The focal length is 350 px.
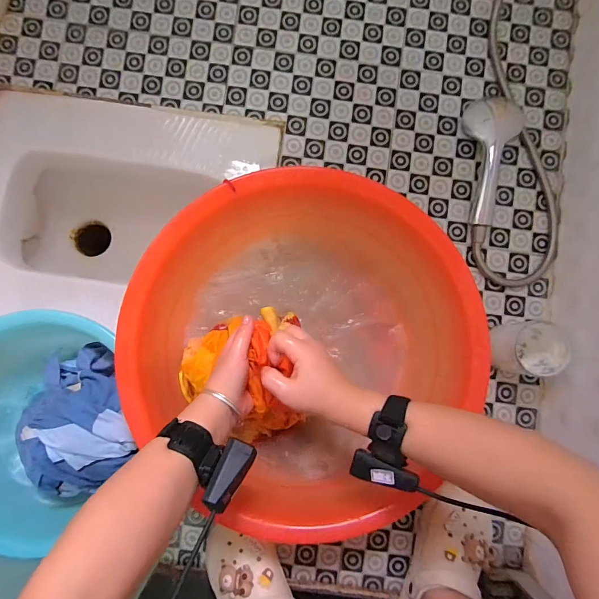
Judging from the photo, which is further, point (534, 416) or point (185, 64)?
point (185, 64)

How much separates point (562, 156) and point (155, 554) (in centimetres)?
77.7

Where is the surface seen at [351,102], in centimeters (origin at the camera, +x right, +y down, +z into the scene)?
(8.8, -33.3, 62.2)

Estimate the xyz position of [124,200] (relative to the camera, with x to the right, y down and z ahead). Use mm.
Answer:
(-341, -190, 687)

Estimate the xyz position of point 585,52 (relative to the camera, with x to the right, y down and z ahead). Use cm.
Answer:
(44.9, -38.8, 59.2)

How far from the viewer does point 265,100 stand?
2.028ft

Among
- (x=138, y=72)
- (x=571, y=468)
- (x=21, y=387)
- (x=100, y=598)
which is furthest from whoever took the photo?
(x=138, y=72)

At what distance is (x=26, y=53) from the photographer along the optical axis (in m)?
0.614

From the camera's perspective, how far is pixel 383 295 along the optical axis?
0.564 meters

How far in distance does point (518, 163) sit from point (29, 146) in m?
0.813

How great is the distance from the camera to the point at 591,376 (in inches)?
18.93

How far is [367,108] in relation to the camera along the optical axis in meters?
0.622

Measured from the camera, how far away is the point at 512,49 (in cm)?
63.3

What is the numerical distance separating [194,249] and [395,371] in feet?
1.168

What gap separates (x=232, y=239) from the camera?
20.15 inches

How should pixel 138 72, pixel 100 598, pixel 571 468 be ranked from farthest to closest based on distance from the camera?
1. pixel 138 72
2. pixel 571 468
3. pixel 100 598

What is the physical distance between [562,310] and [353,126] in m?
0.445

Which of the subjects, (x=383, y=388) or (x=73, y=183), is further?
(x=73, y=183)

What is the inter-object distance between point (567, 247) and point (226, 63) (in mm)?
635

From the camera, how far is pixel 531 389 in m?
0.564

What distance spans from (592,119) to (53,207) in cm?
92.1

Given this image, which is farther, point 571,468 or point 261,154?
point 261,154

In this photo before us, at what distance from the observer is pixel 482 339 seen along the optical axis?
447mm
